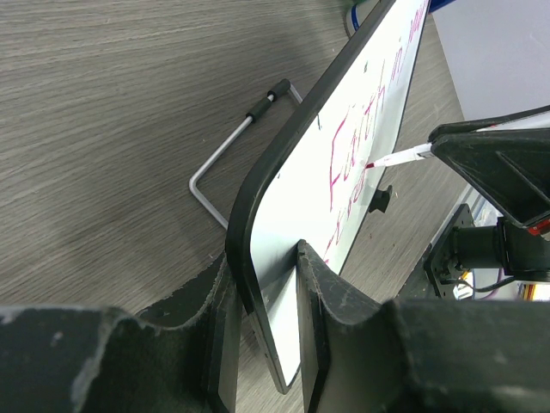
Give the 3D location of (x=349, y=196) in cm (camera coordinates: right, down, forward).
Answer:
(4.9, -0.8, 22.5)

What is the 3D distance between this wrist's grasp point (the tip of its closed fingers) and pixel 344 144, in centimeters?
6.5

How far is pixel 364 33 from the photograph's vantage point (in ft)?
0.477

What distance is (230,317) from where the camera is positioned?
0.098 m

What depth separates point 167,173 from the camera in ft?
0.746

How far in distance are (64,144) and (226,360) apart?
163 millimetres

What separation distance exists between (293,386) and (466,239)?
1.180ft

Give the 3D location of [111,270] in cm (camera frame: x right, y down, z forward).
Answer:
(-9.6, 3.6, 19.6)

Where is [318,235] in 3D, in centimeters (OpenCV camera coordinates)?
(2.2, 1.4, 17.7)

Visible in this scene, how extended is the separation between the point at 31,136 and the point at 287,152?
0.155 meters

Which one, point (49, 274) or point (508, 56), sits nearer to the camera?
point (49, 274)

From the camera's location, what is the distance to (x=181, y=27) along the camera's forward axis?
25.1cm

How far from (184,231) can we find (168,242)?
13 mm

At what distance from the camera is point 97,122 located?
0.662 feet

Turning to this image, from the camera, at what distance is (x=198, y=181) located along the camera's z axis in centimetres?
24.3

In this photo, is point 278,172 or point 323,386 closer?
point 323,386

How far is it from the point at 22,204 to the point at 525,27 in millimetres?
742

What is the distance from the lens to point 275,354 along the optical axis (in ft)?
0.575

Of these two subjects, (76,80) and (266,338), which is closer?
(266,338)

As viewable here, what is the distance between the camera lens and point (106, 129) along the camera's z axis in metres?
0.205

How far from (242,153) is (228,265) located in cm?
17.6

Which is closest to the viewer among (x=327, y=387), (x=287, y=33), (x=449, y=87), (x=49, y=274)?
(x=327, y=387)

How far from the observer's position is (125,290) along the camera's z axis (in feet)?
0.655

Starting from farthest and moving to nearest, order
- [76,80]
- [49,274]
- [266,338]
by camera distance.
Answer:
[76,80], [49,274], [266,338]

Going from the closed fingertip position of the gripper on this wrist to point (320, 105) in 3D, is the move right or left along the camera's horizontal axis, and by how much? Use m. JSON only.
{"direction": "right", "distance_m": 0.019}

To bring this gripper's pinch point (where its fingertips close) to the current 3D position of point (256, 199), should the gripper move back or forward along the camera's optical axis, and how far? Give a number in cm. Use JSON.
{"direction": "back", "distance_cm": 5.5}

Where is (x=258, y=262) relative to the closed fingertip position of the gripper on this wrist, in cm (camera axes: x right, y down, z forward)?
(-0.2, 0.0, -3.9)
